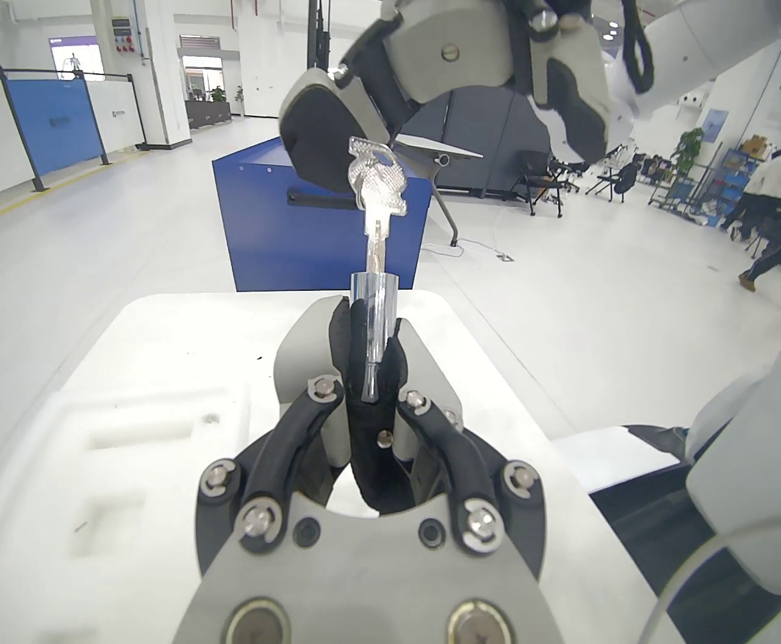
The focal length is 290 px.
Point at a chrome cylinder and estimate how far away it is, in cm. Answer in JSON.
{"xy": [378, 289], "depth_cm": 11.4}
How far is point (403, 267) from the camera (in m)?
0.657
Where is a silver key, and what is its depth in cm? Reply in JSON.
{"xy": [375, 175], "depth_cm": 12.1}
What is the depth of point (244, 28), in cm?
508.9
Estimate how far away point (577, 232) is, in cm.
350.3
